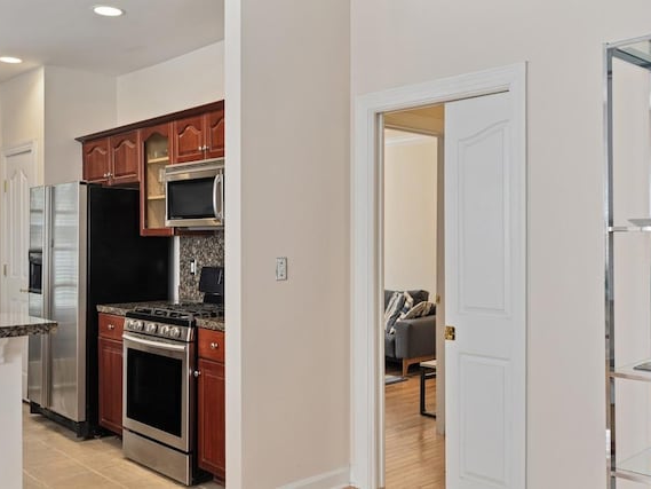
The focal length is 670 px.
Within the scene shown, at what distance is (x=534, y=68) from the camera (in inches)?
116

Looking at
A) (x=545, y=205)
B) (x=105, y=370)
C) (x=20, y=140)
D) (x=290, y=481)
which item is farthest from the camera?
(x=20, y=140)

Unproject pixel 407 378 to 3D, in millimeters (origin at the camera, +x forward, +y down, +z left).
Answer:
(6997, 1403, -864)

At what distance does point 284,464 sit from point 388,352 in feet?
12.6

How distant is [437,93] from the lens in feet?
10.9

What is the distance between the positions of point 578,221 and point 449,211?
78cm

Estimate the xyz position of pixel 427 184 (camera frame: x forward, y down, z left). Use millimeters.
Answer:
(8162, -727, -1245)

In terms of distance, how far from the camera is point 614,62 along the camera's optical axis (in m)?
2.65

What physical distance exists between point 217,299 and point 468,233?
6.60 ft

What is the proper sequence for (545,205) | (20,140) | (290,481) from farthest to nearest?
(20,140)
(290,481)
(545,205)

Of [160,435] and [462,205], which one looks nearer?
[462,205]

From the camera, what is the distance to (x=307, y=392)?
3579 mm

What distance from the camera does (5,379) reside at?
9.41ft

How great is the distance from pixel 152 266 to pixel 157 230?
0.41 m

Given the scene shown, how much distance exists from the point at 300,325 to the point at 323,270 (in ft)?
1.09

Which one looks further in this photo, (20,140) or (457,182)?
(20,140)

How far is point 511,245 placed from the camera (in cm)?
305

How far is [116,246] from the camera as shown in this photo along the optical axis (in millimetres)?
4930

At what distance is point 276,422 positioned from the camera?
11.3 ft

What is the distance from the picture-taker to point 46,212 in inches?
201

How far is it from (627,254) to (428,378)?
444 cm

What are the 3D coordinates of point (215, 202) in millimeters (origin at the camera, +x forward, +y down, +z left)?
(4123, -261, 676)

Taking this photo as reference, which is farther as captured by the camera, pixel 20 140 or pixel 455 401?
pixel 20 140
